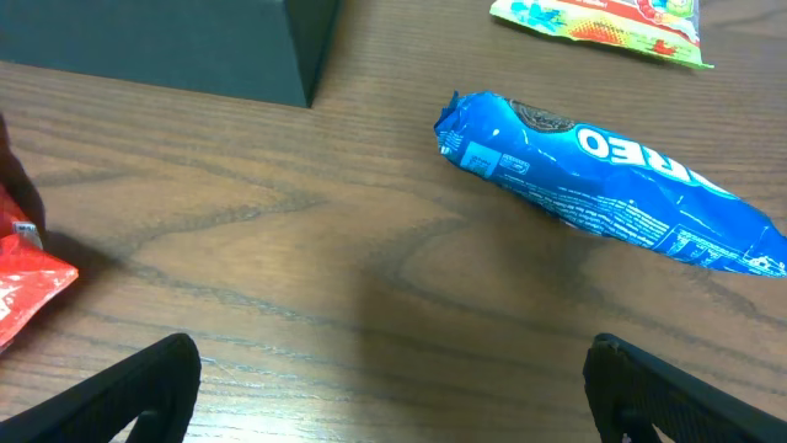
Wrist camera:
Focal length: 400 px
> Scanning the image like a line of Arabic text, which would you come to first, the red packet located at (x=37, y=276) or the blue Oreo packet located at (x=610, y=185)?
The blue Oreo packet.
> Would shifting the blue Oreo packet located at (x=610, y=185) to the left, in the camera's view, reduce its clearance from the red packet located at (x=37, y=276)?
Yes.
